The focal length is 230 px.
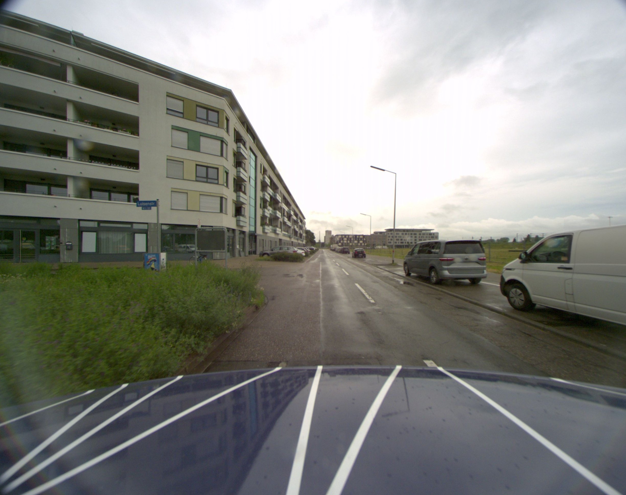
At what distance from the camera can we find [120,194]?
21.9 m

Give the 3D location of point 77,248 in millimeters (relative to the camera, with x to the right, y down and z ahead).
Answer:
(-17697, 113, 18137)

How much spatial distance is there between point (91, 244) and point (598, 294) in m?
26.8

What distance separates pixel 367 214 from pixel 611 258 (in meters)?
47.8

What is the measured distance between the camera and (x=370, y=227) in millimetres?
50367

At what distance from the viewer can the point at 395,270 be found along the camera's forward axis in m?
16.1

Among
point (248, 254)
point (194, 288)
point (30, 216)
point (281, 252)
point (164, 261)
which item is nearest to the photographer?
point (194, 288)

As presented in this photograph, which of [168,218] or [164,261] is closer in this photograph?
[164,261]

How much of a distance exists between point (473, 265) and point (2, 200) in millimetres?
28181

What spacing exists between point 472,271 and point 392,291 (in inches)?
131

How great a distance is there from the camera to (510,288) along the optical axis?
5878 mm

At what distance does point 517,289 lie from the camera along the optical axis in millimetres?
5717

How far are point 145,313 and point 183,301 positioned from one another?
57 centimetres

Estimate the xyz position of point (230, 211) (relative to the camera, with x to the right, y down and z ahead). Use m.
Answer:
(-8.74, -3.80, 25.19)

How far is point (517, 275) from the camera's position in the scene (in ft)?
18.2

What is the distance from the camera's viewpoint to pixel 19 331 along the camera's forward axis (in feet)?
7.32

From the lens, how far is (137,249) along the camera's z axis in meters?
20.2

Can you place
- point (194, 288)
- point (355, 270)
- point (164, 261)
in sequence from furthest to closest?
point (355, 270) → point (164, 261) → point (194, 288)

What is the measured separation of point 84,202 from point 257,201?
64.9 ft

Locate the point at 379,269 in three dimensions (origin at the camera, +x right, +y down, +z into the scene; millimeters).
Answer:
(5057, 1627, 17439)

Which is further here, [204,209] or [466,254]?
[204,209]

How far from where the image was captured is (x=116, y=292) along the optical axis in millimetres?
5411

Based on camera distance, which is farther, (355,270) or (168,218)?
(168,218)
